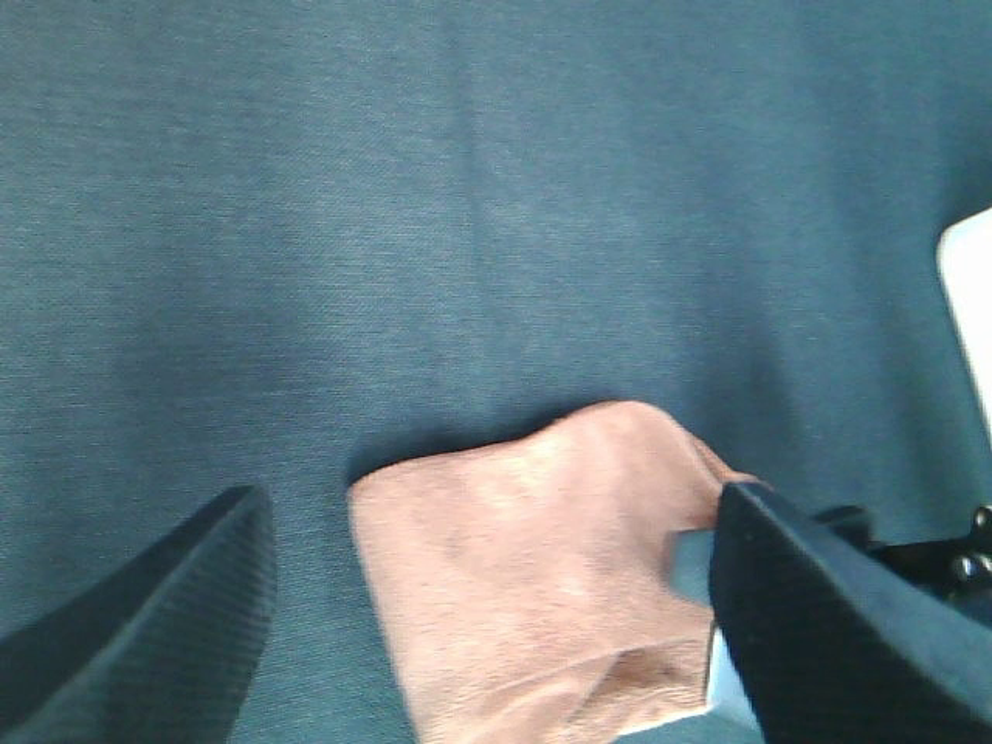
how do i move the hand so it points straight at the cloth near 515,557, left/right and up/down 1.2 cm to the right; 12.9 cm down
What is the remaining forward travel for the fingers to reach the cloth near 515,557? 16.8 cm
